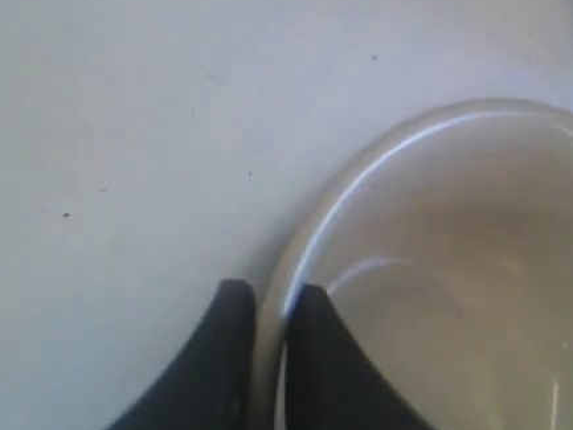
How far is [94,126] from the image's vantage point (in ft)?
0.567

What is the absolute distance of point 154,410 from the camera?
0.079m

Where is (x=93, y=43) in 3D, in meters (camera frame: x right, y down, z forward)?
(-0.051, -0.046, 0.169)

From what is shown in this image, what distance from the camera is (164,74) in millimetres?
179

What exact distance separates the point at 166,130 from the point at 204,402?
11.4cm

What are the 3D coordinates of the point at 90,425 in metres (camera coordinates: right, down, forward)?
(-0.054, 0.058, 0.185)

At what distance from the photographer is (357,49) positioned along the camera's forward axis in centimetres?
20.5

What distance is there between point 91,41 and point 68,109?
19 mm

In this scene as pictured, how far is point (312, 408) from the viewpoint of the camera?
0.270 ft

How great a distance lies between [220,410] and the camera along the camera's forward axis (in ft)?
0.261

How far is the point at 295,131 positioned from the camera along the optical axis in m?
0.200

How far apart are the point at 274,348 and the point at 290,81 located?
0.113m

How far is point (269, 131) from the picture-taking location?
196 millimetres

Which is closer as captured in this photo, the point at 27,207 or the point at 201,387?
the point at 201,387

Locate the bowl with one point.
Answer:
[486, 312]

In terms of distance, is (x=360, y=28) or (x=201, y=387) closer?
(x=201, y=387)

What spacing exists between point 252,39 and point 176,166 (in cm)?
4.4
